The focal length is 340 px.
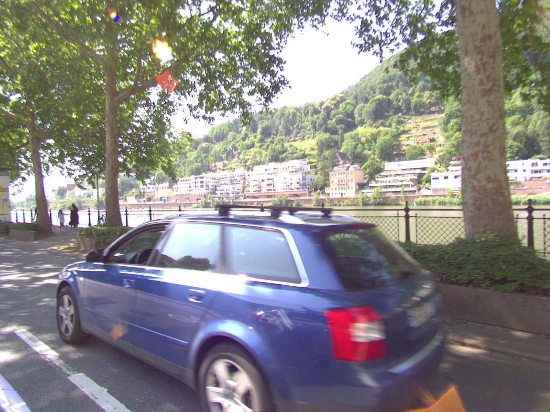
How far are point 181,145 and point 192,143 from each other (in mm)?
827

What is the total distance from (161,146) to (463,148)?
2061 cm

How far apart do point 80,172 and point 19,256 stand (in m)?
19.6

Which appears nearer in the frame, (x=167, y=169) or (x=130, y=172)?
(x=130, y=172)

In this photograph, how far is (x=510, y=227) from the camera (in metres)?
4.75

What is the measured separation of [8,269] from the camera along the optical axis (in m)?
8.33

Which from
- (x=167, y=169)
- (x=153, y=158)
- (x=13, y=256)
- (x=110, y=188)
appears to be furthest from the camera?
(x=167, y=169)

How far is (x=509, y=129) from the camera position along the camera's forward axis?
474cm

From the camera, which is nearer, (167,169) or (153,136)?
(153,136)

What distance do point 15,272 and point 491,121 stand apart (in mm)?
9960

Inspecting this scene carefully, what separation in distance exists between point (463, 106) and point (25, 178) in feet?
119

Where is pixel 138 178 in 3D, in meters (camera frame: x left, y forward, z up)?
(8.17, 20.13, 1.60)

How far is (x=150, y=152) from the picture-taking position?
62.1 feet

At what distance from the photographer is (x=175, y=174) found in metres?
24.5

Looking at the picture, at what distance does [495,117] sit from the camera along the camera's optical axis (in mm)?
4783

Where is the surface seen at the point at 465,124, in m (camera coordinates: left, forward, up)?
(-2.83, 5.22, 1.18)

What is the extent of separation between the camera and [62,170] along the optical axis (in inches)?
1183

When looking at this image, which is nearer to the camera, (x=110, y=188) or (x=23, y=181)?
(x=110, y=188)

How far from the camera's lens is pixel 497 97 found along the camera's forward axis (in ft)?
15.5

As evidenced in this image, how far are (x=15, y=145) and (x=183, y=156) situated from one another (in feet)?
56.0

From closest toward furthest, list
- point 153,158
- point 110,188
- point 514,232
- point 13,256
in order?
point 514,232
point 13,256
point 110,188
point 153,158

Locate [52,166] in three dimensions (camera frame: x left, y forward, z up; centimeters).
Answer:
(2100, 3151, 360)

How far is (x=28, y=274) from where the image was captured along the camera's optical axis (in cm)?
759
